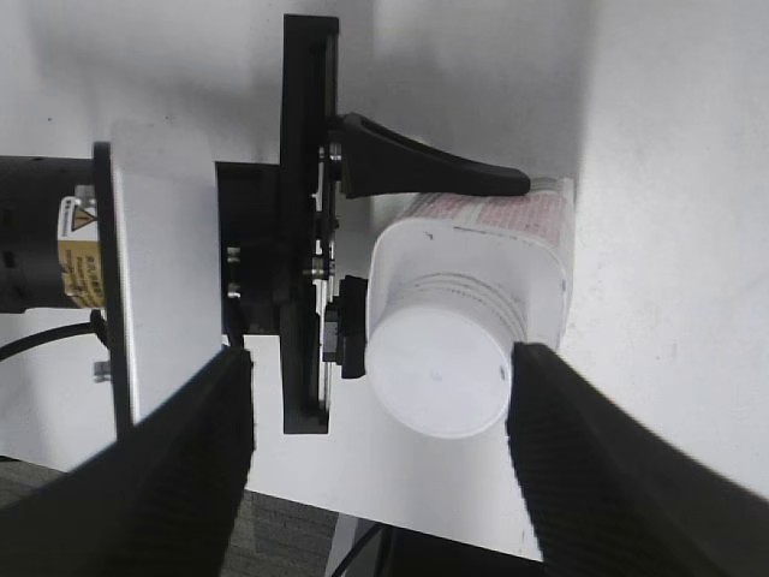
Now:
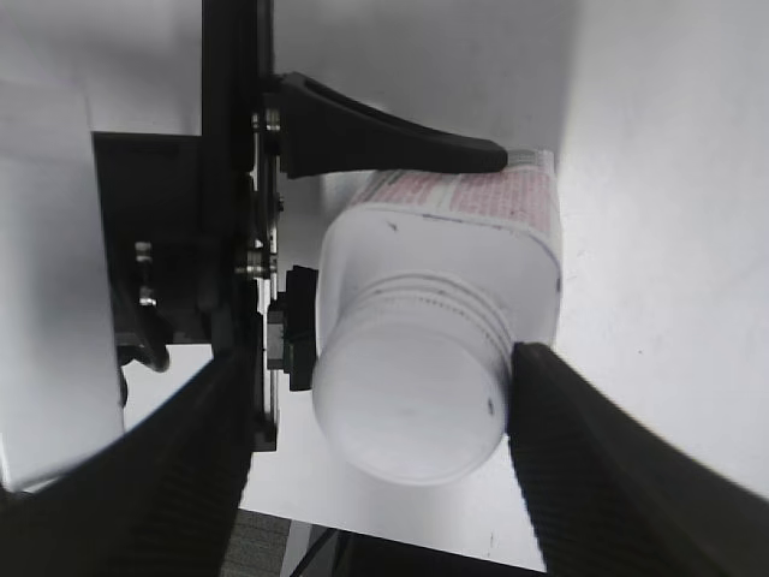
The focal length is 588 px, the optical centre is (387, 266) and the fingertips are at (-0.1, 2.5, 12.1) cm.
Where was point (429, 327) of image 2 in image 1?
[455, 309]
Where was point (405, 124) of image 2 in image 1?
[442, 155]
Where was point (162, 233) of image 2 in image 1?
[246, 240]
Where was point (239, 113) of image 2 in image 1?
[308, 146]
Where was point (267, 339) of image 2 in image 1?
[323, 335]
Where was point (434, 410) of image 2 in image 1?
[458, 375]
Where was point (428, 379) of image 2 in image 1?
[454, 350]
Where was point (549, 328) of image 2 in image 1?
[557, 320]
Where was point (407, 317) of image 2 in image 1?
[439, 301]
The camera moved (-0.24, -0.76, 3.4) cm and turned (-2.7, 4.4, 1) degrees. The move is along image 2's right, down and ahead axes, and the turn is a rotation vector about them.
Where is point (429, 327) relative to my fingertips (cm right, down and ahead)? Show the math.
Match in image 1: (455, 309)
Lens distortion: small
Without the rotation = (455, 309) rotated by (2.7, -4.4, -1) degrees = (410, 280)
Disparity in y = 280 - 327 = -47 px
Pixels from centre = 280 - 266 = 14 px
Depth = (focal length * move down - pixels from centre * move ahead) / disparity = (588 * (-0.76) - 14 * 3.4) / (-47) = (-446.88 - 47.6) / (-47) = -494.48 / (-47) = 10.5 cm
Right of the camera = (x - centre x) * depth / focal length = (429 - 387) * 10.5 / 588 = 0.8 cm
Down from the camera = (y - centre y) * depth / focal length = (327 - 266) * 10.5 / 588 = 1.1 cm
Offset = (right, down, depth) - fingertips = (0.8, 1.1, 10.5) - (-0.1, 2.5, 12.1) = (0.9, -1.4, -1.6) cm
Would closing now pinch that exact spot? no
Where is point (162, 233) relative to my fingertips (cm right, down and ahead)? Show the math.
Match in image 1: (246, 240)
Lens distortion: small
Without the rotation = (246, 240) rotated by (2.7, -4.4, -1) degrees = (196, 214)
Disparity in x = 196 - 162 = 34 px
Pixels from centre = 196 - 387 = -191 px
Depth = (focal length * move right - pixels from centre * move ahead) / disparity = (588 * (-0.24) - (-191) * 3.4) / 34 = (-141.12 - (-649.4)) / 34 = 508.28 / 34 = 14.9 cm
Right of the camera = (x - centre x) * depth / focal length = (162 - 387) * 14.9 / 588 = -5.7 cm
Down from the camera = (y - centre y) * depth / focal length = (233 - 266) * 14.9 / 588 = -0.8 cm
Offset = (right, down, depth) - fingertips = (-5.7, -0.8, 14.9) - (-0.1, 2.5, 12.1) = (-5.6, -3.3, 2.8) cm
Would closing now pinch that exact spot? no
